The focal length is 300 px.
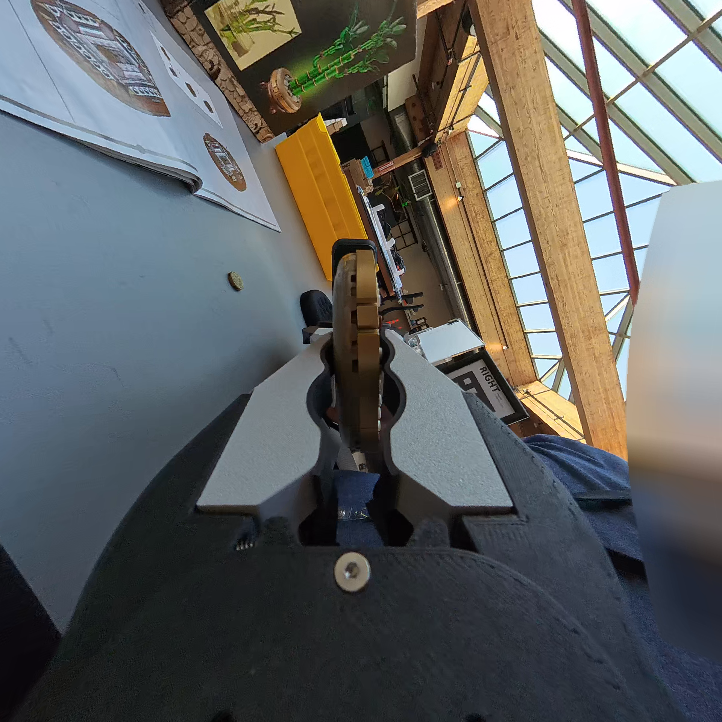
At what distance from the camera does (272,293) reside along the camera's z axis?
12.56 inches

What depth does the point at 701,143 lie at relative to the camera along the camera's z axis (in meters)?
4.39

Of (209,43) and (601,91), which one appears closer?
(209,43)

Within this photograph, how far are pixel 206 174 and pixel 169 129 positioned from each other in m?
0.06

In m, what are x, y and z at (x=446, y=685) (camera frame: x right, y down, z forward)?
(0.011, 0.042, 0.039)

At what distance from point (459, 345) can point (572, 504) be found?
3361 millimetres

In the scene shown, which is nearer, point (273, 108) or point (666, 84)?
point (273, 108)

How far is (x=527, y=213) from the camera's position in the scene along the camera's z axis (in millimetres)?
4154

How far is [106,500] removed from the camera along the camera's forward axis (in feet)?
0.35

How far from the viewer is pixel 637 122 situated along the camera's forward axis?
490.5 centimetres

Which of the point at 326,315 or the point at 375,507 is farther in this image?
the point at 326,315

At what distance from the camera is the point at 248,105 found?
0.41 m

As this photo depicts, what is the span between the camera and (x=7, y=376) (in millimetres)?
93

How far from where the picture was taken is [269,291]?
310 millimetres

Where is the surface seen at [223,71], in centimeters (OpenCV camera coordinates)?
(-16.4, -34.6, 36.2)

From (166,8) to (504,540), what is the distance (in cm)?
50.3

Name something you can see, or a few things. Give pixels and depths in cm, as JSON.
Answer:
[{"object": "yellow bin", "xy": [320, 187], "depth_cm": 57.5}, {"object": "grey table", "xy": [97, 351], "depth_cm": 12.2}, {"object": "open instruction booklet", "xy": [117, 97], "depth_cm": 17.0}]
